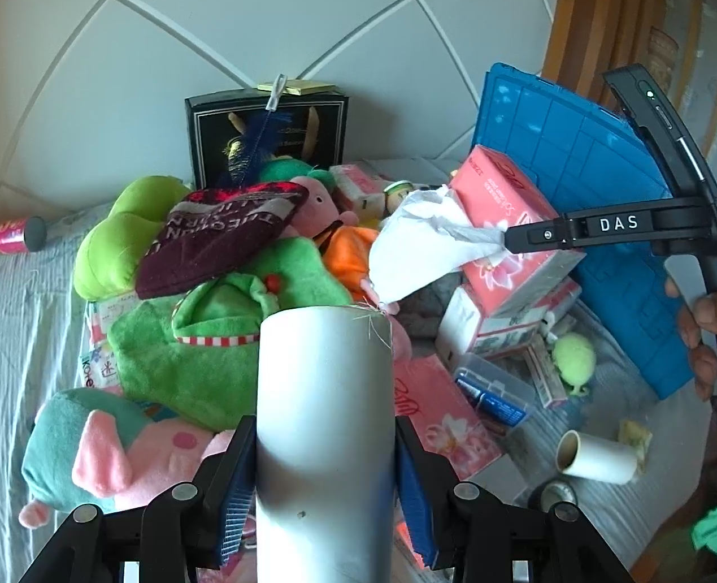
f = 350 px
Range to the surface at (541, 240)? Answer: 19.6cm.
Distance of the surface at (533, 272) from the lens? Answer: 21.8cm.
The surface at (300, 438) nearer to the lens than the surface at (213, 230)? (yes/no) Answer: Yes.
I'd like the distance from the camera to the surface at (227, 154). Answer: 53.8cm.
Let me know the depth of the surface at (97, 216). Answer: 52.6cm.
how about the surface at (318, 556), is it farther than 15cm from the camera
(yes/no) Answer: No.
